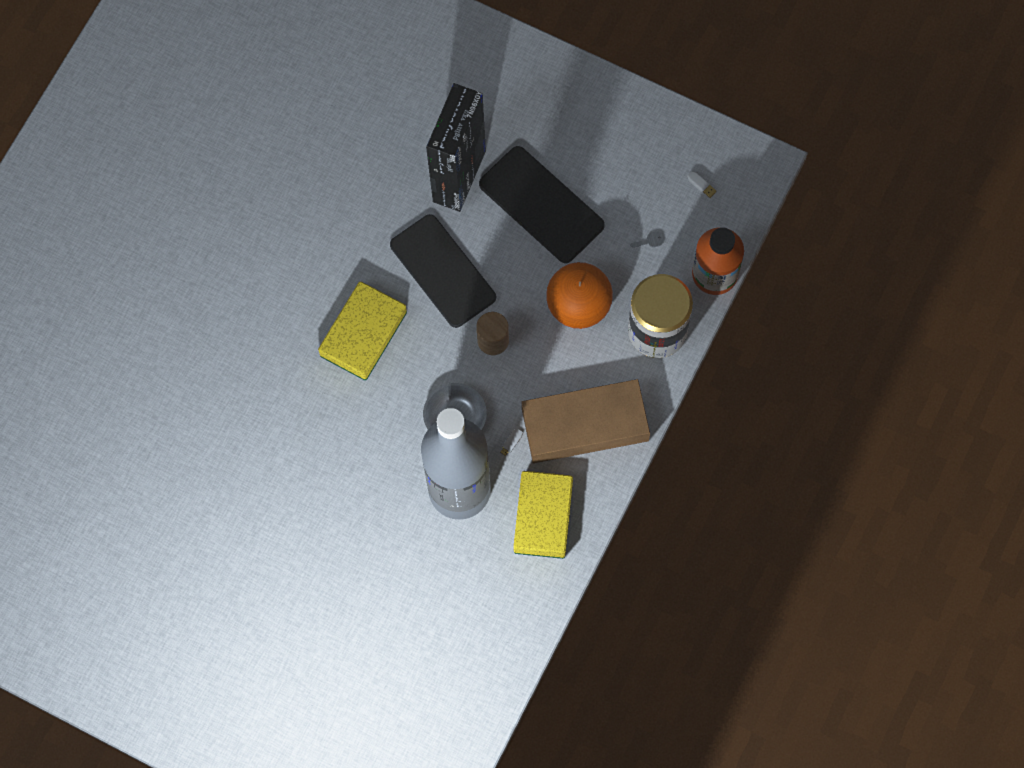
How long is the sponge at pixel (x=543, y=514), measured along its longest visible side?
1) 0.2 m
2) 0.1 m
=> 2) 0.1 m
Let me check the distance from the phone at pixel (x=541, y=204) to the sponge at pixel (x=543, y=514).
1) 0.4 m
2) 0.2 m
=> 1) 0.4 m
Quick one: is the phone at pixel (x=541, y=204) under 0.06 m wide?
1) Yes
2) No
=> 2) No
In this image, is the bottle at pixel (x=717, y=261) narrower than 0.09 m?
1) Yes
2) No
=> 1) Yes
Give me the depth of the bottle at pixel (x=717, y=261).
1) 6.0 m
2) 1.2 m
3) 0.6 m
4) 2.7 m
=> 4) 2.7 m
